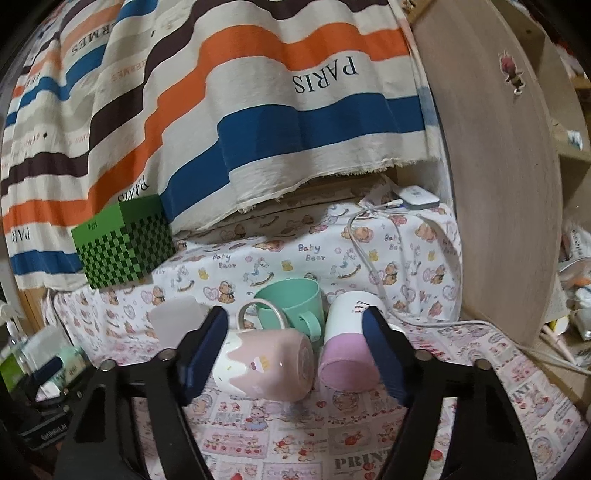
What is the depth separation between the toppled pink mug near (264, 363) and the point at (268, 253), the farther of the two? Tell me briefly.
=> Roughly 13.4 centimeters.
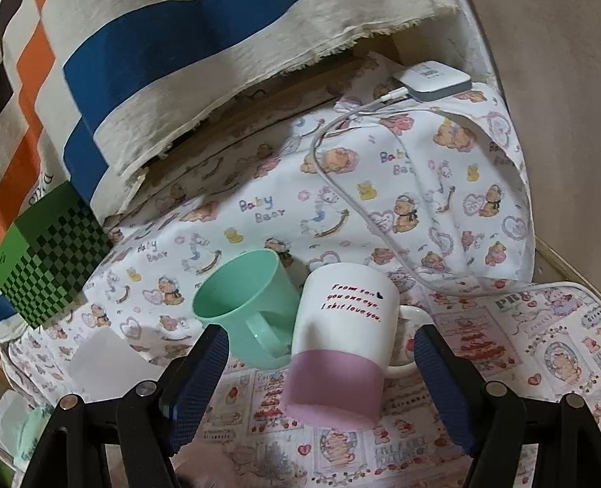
What is the depth separation between the point at (264, 205) and the point at (96, 327), the farther of the two? Tell me briefly.
=> Roughly 7.1 centimeters.
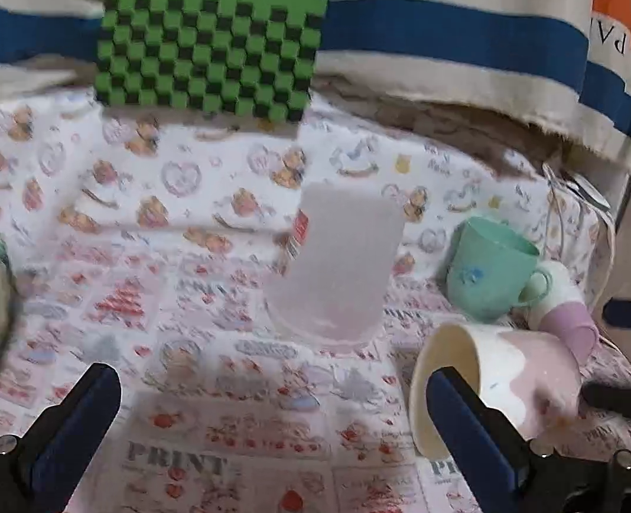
What is the depth separation between the point at (80, 181) and the mint mug near (491, 275), the farther of the two? Tell me briefly.
=> Roughly 5.4 centimeters.
